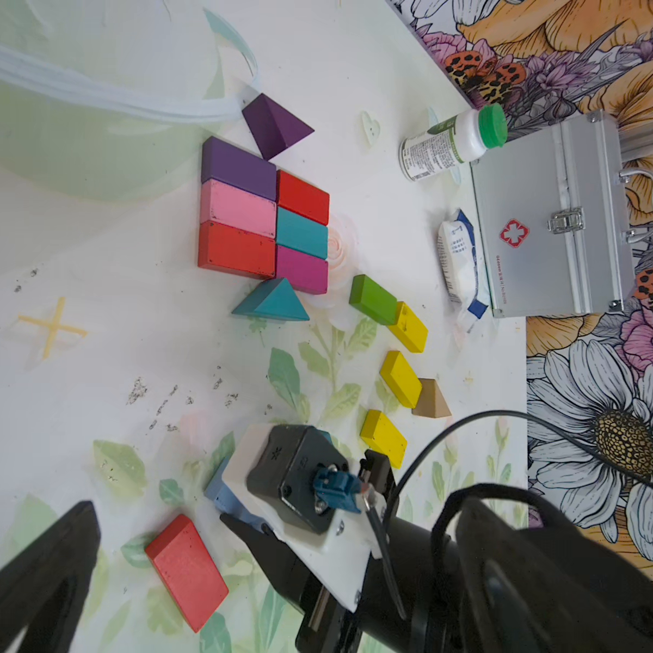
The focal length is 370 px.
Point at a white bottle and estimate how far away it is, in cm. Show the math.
Position in the image: (462, 137)
Edges: (443, 121), (463, 162)
Span in the image = √((463 − 443)² + (162 − 121)²) = 46 px
Physical span ≈ 4.8 cm
Depth = focal length × physical span / span in the image = 370 × 4.8 / 46 = 38.6 cm
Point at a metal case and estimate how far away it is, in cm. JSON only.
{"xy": [549, 191], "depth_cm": 52.0}
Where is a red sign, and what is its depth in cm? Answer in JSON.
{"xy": [513, 234], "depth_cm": 56.8}
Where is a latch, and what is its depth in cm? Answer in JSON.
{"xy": [567, 221], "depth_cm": 51.1}
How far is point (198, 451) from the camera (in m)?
0.26
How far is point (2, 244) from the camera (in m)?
0.19
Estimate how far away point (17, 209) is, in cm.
19.8
